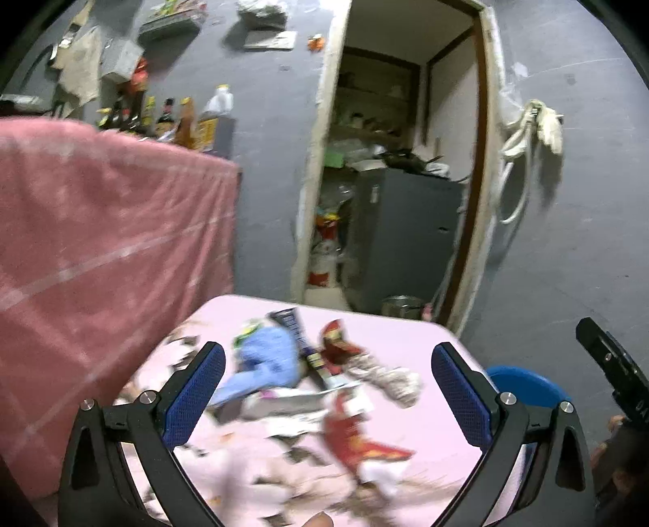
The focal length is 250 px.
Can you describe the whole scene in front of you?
My two gripper jaws with blue textured pads are open in front of a pink table, which holds a blue cloth-like item, red wrappers and other small things in a pile. To the left is a large pinkish-red cloth with bottles behind it against a grey wall. An open doorway at the back leads to another space with shelves and a grey cabinet-like object.

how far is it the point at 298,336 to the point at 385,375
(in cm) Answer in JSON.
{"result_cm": 11.0}

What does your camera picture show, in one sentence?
It shows my open gripper facing a cluttered pink table in a grey-walled room, with a draped pinkish-red cloth on the left and an open doorway behind.

